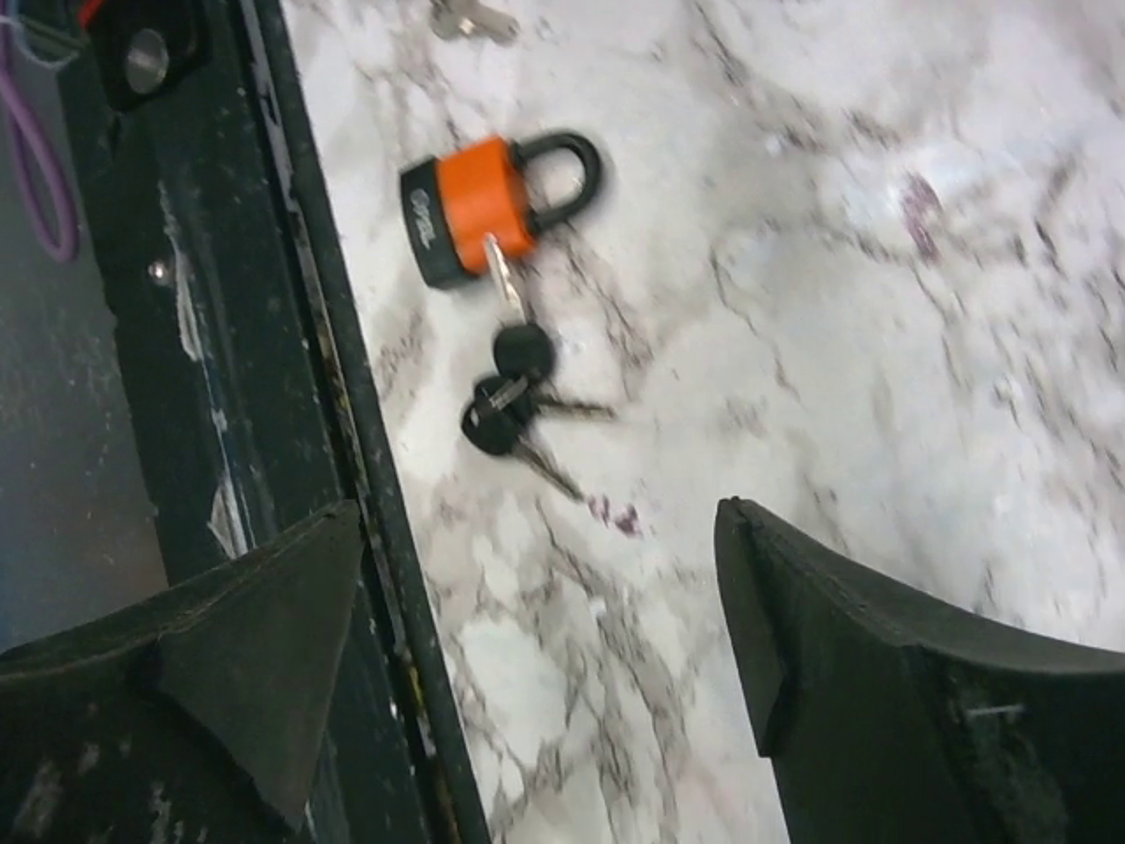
How far should the jaws open to grab the orange padlock? In cm, please. No need to be exact. Answer: Around 4 cm.
What's the straight distance from the orange padlock at (463, 197) over to the key at (489, 426)? In cm, please. No need to be exact. Answer: Around 8 cm.
So how long's the orange padlock? In cm, please. No need to be exact. Answer: Around 7 cm.
